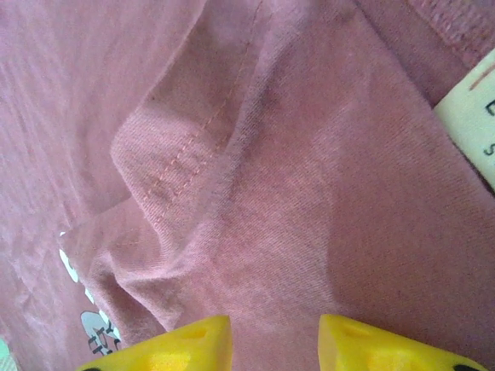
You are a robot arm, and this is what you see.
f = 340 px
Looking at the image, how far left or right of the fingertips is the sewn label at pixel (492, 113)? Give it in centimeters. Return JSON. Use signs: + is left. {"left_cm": -4.1}
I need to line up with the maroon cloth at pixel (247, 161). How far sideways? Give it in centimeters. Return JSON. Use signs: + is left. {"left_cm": 0.8}
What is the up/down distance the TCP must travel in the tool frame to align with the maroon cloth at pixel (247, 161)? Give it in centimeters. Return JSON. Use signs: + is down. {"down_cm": -3.9}
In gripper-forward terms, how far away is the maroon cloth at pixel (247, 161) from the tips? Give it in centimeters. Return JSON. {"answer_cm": 3.0}
